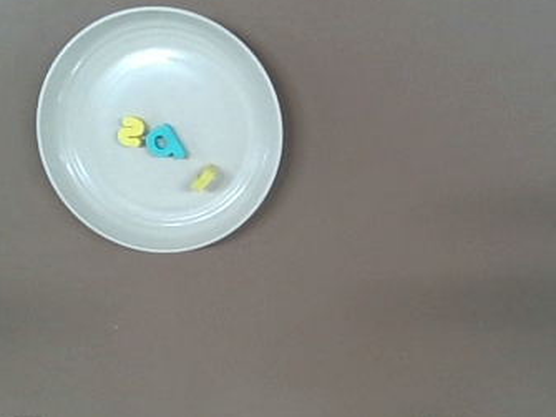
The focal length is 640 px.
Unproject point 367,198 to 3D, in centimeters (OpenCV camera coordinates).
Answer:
(7.7, -0.9, 55.0)

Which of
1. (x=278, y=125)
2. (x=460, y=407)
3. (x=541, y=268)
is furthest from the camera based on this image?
(x=460, y=407)

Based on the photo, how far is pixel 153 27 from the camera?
509mm

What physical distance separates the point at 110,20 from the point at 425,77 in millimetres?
255

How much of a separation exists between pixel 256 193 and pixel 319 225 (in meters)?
0.07

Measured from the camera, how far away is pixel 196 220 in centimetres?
54.8

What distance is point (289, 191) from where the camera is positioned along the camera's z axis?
1.805 ft

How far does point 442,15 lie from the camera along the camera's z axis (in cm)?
51.1

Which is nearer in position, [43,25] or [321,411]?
[43,25]

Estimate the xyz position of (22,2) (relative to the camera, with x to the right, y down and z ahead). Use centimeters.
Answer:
(-20.8, -16.7, 51.9)

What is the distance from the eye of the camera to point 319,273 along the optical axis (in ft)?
1.86

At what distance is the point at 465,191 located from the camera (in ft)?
1.79

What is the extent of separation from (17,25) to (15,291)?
234 mm

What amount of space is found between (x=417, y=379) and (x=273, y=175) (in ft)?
0.78

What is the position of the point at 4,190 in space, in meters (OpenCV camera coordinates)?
(-0.239, -0.016, 0.559)

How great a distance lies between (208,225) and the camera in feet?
1.79

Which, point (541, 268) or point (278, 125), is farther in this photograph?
point (541, 268)

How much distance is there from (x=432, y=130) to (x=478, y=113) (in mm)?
40

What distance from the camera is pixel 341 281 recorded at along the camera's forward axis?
569 mm

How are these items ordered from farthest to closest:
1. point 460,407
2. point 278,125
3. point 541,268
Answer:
point 460,407
point 541,268
point 278,125

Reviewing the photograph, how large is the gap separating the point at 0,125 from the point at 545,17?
1.503 ft

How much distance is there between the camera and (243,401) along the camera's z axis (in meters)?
0.60
